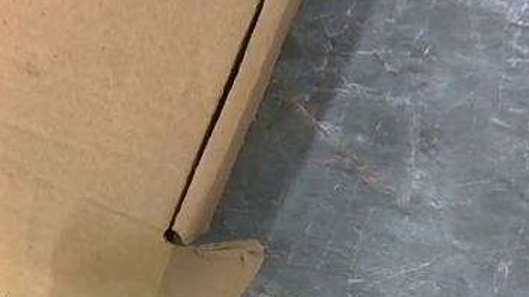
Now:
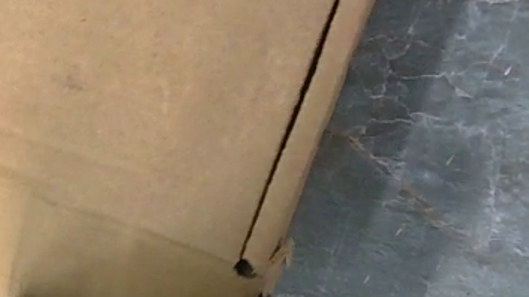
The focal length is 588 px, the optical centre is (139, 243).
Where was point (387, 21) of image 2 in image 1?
[329, 3]
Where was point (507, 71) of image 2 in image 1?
[426, 50]
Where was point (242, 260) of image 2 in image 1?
moved
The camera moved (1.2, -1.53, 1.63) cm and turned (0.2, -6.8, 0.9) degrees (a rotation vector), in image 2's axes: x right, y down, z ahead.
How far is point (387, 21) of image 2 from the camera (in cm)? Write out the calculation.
Match in image 1: (329, 3)
Lens distortion: small
Without the rotation = (329, 3) rotated by (-0.2, 6.8, -0.9) degrees = (405, -9)
Disparity in y = -9 - 21 = -30 px
Pixels from centre = -9 - 243 = -252 px
Depth = (focal length · move down - pixels from centre · move ahead) / disparity = (588 · (-1.53) - (-252) · 1.63) / (-30) = (-899.64 - (-410.76)) / (-30) = -488.88 / (-30) = 16.3 cm
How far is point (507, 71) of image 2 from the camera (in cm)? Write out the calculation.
Match in image 1: (426, 50)
Lens distortion: small
Without the rotation = (426, 50) rotated by (-0.2, 6.8, -0.9) degrees = (514, 34)
Disparity in y = 34 - 71 = -37 px
Pixels from centre = 34 - 243 = -209 px
Depth = (focal length · move down - pixels from centre · move ahead) / disparity = (588 · (-1.53) - (-209) · 1.63) / (-37) = (-899.64 - (-340.67)) / (-37) = -558.97 / (-37) = 15.1 cm
